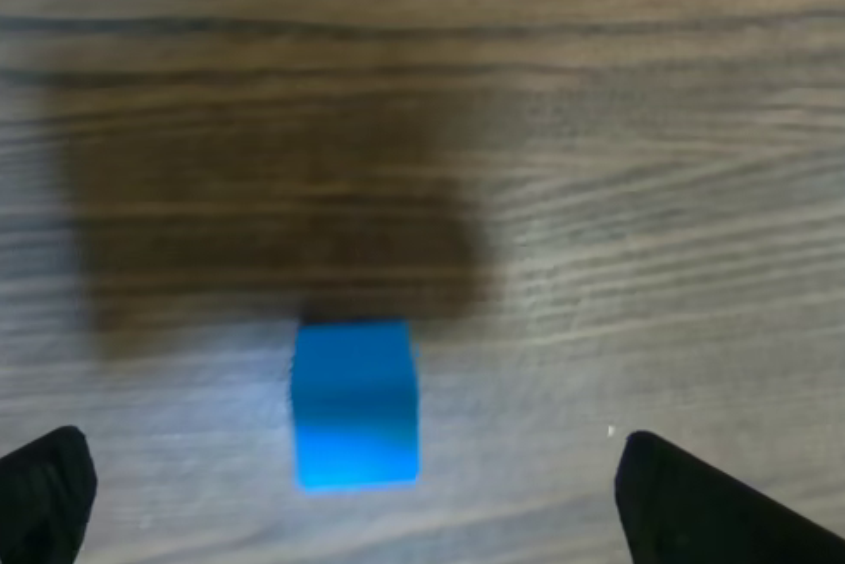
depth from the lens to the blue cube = 11.1 centimeters.
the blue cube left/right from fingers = Left 0.1 centimeters.
